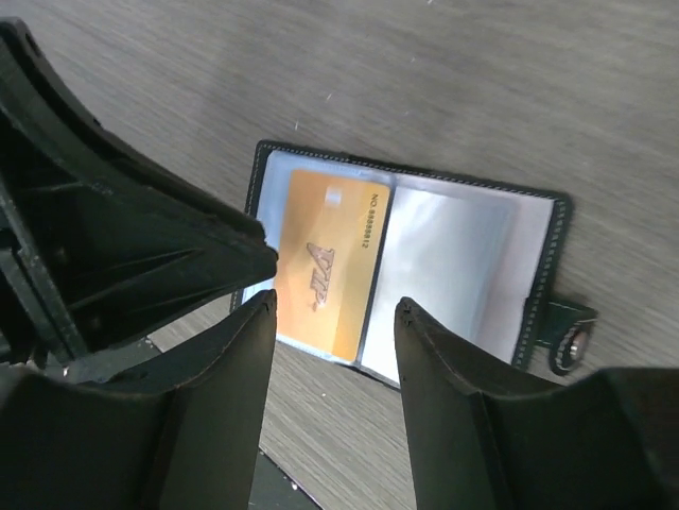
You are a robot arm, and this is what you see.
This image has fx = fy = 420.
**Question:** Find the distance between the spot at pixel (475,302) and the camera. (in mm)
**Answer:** 175 millimetres

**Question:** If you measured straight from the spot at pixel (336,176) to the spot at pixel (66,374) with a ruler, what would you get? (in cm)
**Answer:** 27.8 centimetres

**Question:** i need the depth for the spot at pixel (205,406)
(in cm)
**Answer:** 7.3 centimetres

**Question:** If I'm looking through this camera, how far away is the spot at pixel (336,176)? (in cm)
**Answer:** 20.0 centimetres

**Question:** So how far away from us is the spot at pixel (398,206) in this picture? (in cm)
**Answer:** 18.7 centimetres

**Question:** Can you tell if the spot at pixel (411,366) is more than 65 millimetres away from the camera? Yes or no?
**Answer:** Yes

